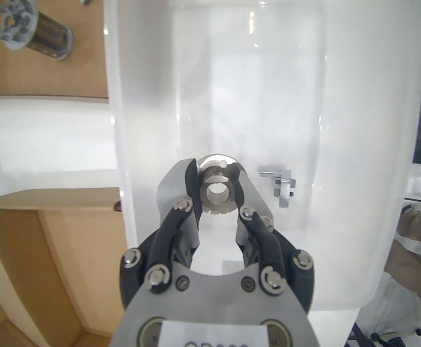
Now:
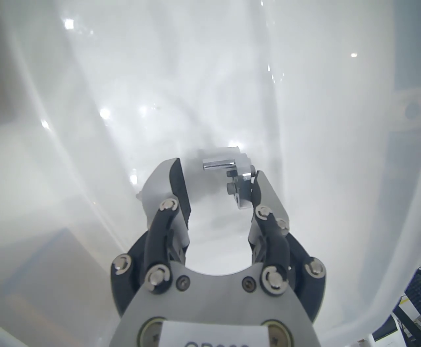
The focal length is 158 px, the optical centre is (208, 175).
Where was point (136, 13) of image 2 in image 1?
[251, 76]
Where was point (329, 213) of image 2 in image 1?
[340, 238]
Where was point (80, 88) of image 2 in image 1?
[204, 106]
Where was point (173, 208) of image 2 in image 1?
moved
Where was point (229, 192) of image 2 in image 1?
[275, 195]
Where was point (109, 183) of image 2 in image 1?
hidden
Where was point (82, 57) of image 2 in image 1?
[212, 90]
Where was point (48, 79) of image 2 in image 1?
[188, 95]
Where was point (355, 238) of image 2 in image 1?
[358, 270]
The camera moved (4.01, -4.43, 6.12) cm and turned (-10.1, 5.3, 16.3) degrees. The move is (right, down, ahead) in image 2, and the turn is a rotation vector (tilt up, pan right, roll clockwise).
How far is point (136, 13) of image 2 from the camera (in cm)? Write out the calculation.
Same point in image 1: (251, 76)
Lens distortion: too large to triangulate
Estimated depth ≈ 8.9 cm
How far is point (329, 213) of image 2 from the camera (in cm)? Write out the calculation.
Same point in image 1: (340, 238)
Lens distortion: too large to triangulate
Estimated depth ≈ 16.3 cm
